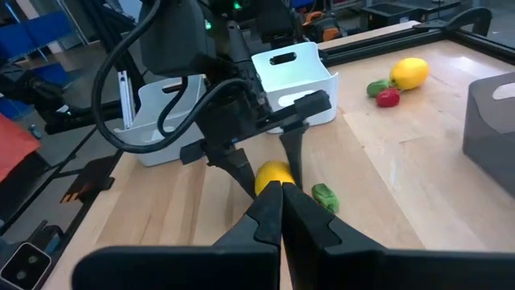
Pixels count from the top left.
Straight-line range from the fingertips to the dark grey translucent plastic bin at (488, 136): 27.9 centimetres.
